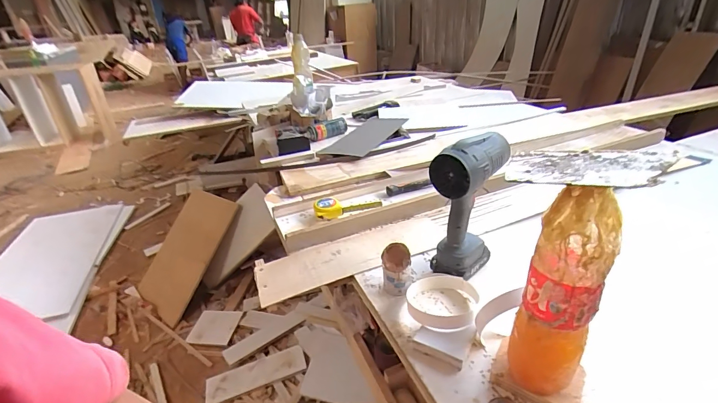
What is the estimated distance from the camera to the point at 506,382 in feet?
1.648

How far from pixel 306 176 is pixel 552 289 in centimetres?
85.4

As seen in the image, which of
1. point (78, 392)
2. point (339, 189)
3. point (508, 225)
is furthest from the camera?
point (339, 189)

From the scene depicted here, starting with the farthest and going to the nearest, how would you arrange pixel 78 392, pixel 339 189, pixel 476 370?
pixel 339 189 → pixel 476 370 → pixel 78 392

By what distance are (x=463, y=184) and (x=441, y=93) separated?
5.640 feet

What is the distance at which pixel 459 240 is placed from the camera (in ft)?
2.245

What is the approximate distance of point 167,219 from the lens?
264.3cm

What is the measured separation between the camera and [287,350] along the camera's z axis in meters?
1.496

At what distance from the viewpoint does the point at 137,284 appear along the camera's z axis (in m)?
2.065

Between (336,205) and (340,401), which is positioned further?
(340,401)

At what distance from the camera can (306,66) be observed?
1793 millimetres

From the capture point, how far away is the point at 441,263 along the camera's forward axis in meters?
0.707

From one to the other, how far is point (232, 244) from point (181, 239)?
0.352 meters

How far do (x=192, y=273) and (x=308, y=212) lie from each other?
1328 millimetres

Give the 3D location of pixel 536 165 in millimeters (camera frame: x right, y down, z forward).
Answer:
(186, -38, 387)

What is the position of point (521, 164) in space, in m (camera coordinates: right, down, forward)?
(0.174, -0.039, 0.394)

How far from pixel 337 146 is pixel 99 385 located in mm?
1253

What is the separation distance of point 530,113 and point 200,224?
176.7cm

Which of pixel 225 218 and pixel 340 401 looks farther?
pixel 225 218

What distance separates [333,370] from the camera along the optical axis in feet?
4.470

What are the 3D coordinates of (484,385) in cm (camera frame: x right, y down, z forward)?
(17.5, 25.8, 51.4)

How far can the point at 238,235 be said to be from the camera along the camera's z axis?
192.3cm

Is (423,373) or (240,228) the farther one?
(240,228)
